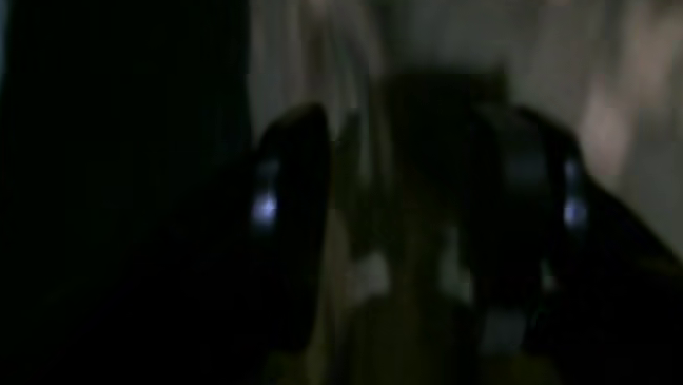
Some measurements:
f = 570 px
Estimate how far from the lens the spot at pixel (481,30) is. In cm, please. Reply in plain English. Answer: The spot at pixel (481,30) is at a depth of 15.5 centimeters.
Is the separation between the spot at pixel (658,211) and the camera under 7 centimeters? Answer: Nope
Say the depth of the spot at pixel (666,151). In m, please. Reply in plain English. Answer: The distance between the lens and the spot at pixel (666,151) is 0.126 meters.
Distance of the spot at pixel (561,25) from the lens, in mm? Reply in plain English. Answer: The camera sees the spot at pixel (561,25) at a depth of 144 millimeters.
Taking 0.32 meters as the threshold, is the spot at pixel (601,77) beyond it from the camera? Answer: Nope
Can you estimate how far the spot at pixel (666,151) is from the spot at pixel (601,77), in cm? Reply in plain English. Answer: In the real scene, the spot at pixel (601,77) and the spot at pixel (666,151) are separated by 2.5 centimeters, point to point.
